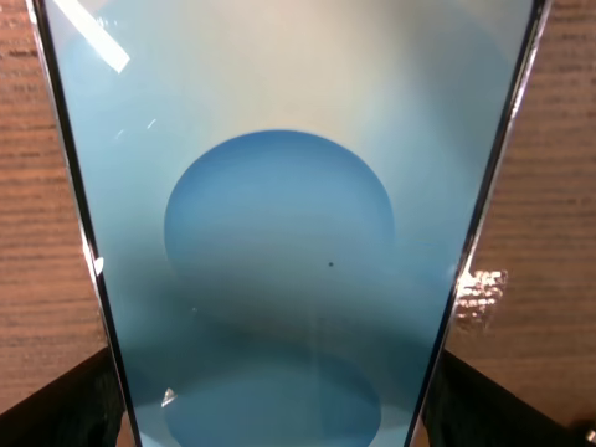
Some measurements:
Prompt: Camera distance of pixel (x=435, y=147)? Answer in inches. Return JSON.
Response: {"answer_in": 3}

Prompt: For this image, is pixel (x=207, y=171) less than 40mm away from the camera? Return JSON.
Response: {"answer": false}

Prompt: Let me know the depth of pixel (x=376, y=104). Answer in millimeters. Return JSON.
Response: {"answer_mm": 65}

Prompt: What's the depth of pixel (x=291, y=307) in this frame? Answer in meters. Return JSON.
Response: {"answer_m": 0.08}

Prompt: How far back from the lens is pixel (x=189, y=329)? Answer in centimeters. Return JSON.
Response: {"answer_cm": 8}

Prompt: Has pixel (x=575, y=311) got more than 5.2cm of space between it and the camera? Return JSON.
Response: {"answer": true}

